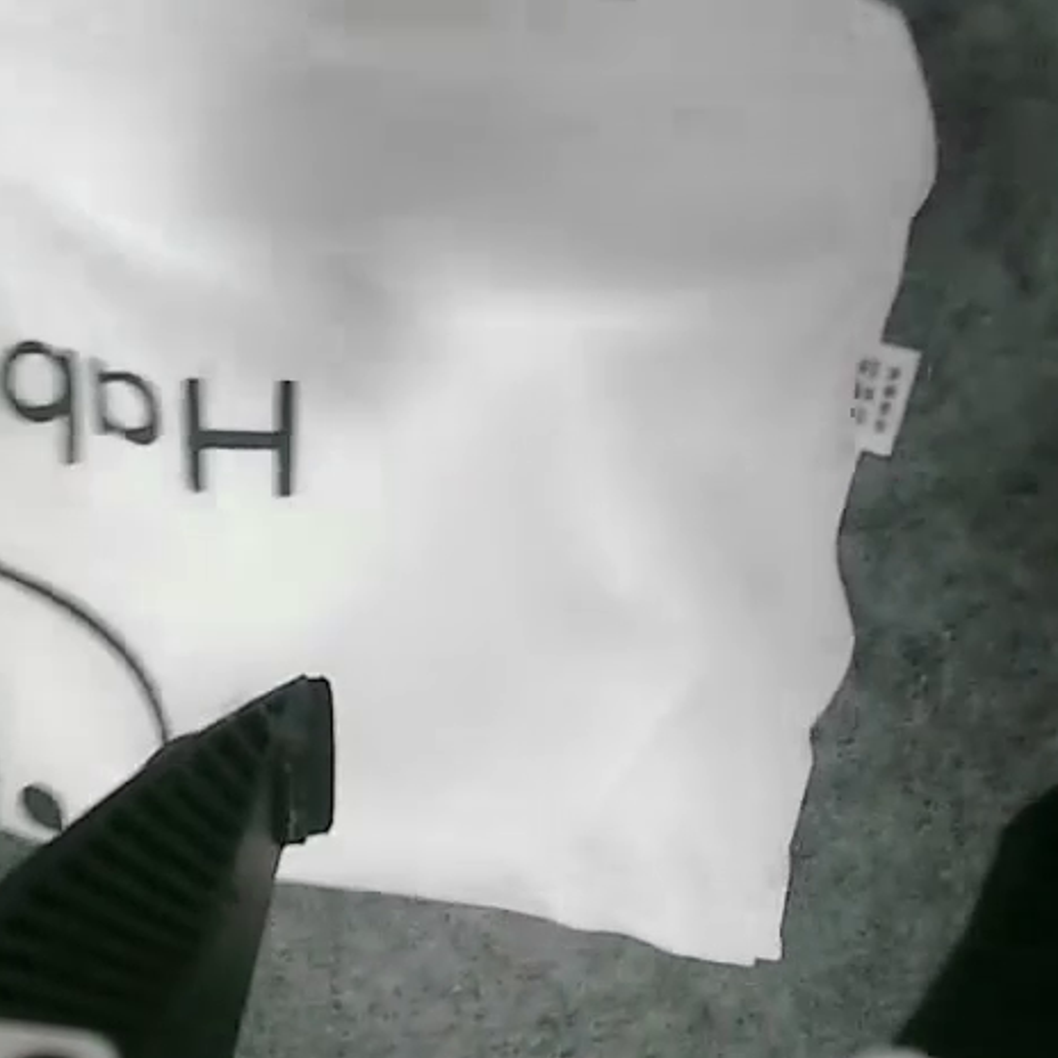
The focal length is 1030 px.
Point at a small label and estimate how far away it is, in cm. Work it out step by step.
Position in the image: (881, 395)
Endpoints: (866, 452), (893, 346)
Span in the image = √((893 − 866)² + (452 − 346)²) = 109 px
Real span ≈ 1.8 cm
Distance from the camera = focal length × real span ÷ span in the image = 1030 × 1.8 ÷ 109 = 17.0 cm
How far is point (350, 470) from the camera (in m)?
0.174
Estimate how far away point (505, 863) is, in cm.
21.1
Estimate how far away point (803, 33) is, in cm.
15.0
